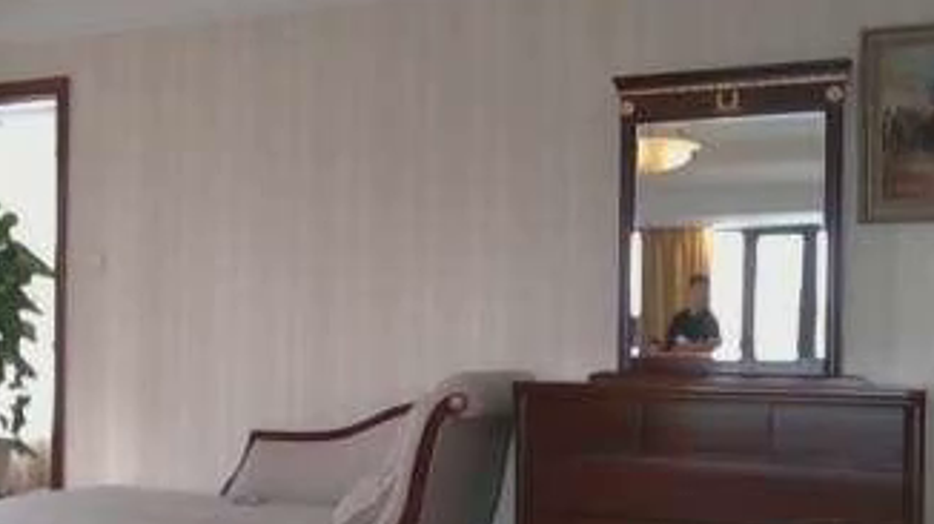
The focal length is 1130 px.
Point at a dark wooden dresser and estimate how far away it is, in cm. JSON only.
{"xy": [720, 476], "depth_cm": 318.5}
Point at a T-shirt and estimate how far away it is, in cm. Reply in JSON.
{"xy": [694, 327], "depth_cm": 363.4}
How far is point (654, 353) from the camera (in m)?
3.676
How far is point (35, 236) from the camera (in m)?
5.115
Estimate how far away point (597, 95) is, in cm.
378.2
